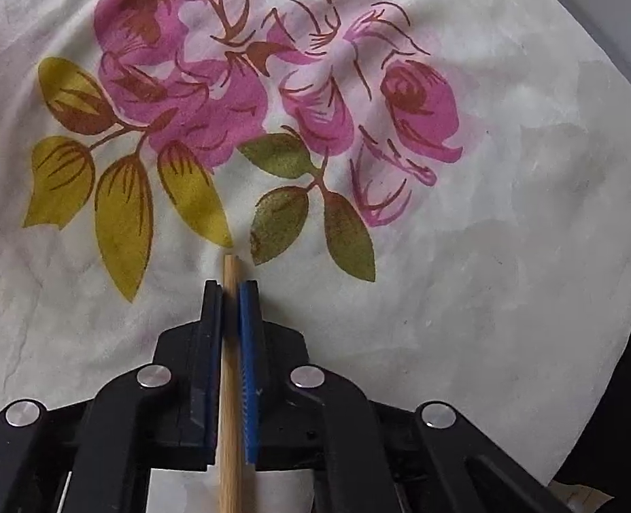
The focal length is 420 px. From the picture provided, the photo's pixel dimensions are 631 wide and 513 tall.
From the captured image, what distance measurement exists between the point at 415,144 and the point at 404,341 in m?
0.067

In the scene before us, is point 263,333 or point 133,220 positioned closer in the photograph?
point 263,333

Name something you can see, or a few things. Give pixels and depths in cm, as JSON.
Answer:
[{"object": "floral table", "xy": [472, 226], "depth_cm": 14.4}, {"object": "wooden chopstick", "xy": [231, 430], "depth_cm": 12.4}]

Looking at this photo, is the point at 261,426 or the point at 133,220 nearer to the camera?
the point at 261,426

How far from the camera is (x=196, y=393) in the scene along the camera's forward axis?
7.9 centimetres

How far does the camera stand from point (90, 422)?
6.3 cm

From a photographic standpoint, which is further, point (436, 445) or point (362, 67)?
point (362, 67)

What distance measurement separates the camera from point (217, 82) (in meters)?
0.130

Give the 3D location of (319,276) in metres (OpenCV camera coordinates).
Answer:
(0.001, 0.006, 0.133)

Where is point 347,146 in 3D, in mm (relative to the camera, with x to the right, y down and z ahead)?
(11, -36, 136)

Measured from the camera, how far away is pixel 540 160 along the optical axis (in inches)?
5.97

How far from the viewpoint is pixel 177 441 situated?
0.070m

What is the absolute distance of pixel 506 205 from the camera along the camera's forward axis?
0.148m

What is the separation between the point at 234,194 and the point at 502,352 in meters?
0.114

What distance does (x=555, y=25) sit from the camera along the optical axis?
0.523 ft

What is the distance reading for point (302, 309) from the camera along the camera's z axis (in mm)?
132

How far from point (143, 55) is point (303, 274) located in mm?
93

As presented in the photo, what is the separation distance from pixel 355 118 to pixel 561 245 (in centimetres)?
10.0
